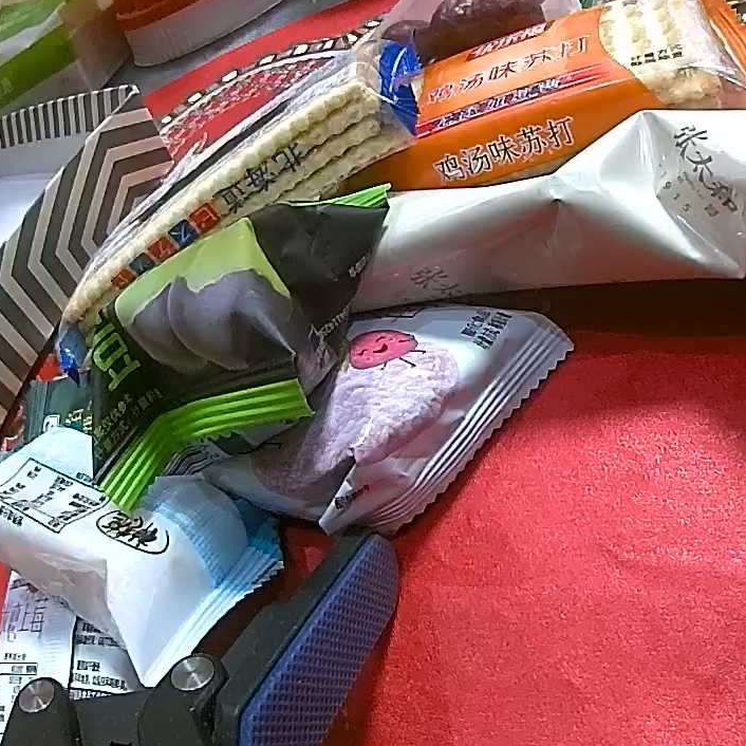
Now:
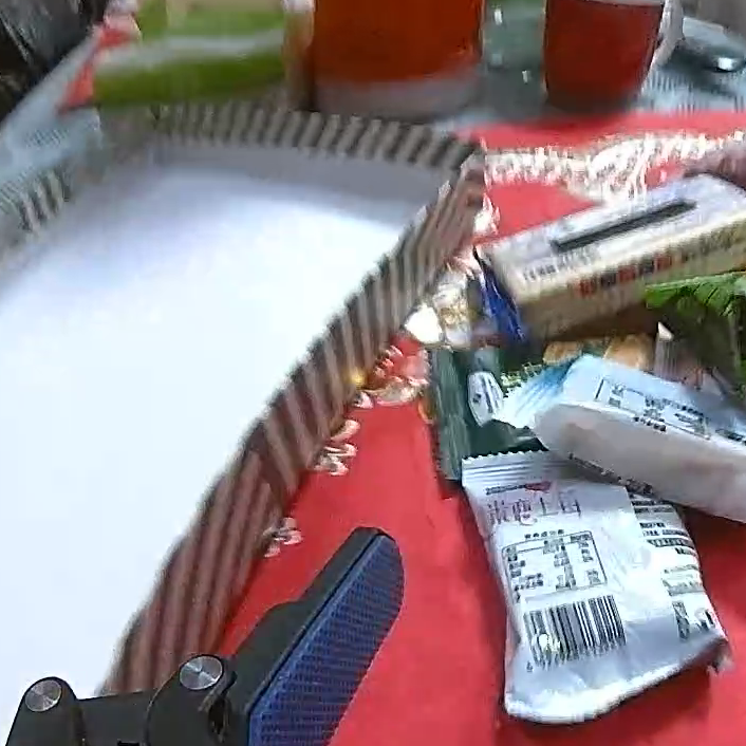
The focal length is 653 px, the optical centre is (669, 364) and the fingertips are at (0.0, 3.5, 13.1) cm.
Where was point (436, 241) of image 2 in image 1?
[65, 233]
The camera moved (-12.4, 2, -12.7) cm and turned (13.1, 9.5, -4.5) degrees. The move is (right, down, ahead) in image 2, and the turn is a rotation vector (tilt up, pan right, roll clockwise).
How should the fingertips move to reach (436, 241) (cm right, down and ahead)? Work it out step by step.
In image 1: (65, 233)
Lens distortion: too large to triangulate
Estimated depth ≈ 24.3 cm
Right of the camera ≈ -9.2 cm
Down from the camera ≈ -4.9 cm
From the fingertips = (right, down, depth) − fingertips = (-9.2, -4.9, 24.3) − (0.0, 3.5, 13.1) = (-9.2, -8.4, 11.2) cm
Is that point where the fingertips would close? no
